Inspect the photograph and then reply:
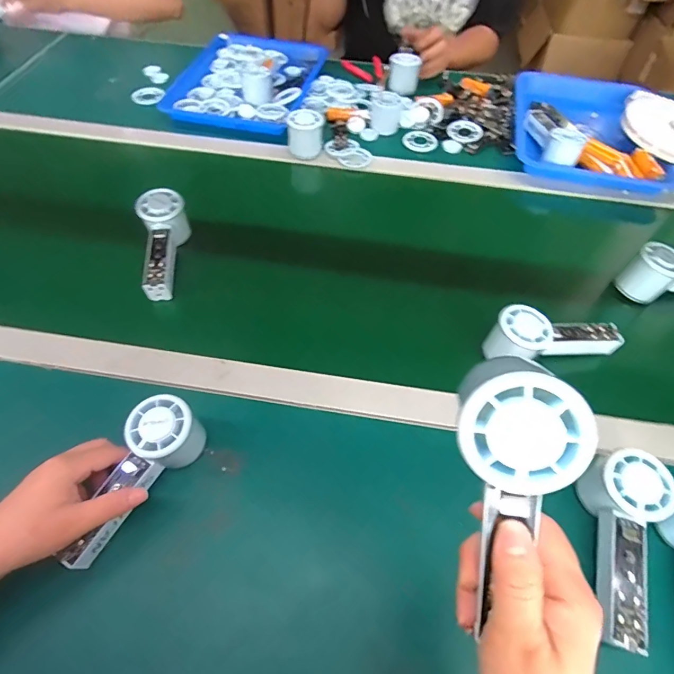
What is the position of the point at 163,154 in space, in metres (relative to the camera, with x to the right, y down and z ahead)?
(-0.405, -0.426, 0.978)

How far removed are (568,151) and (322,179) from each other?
42.2cm

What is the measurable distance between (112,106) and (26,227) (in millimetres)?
394

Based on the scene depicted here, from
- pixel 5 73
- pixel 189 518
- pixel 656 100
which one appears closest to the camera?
pixel 189 518

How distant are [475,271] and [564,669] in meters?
0.480

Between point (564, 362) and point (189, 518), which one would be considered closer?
point (189, 518)

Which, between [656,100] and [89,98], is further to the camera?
[89,98]

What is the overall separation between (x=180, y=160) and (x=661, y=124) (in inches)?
37.66

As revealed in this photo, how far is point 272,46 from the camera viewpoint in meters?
0.883

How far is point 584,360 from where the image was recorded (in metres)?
0.513

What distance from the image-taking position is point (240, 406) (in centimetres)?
45.0

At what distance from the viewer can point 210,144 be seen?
2.428 feet

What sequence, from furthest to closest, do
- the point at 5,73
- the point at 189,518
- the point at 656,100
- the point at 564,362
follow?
the point at 5,73, the point at 656,100, the point at 564,362, the point at 189,518

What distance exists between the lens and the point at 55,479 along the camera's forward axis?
33.1cm

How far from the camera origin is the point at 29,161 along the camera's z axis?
0.848 metres

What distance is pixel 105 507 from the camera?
0.337 m

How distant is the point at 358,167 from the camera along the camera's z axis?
716 mm

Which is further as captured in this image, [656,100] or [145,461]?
[656,100]

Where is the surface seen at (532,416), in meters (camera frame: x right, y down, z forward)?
(0.090, 0.036, 0.193)

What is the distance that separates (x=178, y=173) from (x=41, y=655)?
37.37 inches

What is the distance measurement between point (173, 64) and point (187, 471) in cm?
85.7

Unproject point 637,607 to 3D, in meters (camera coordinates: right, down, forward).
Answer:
(0.234, 0.211, 0.325)

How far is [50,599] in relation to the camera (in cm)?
34.6
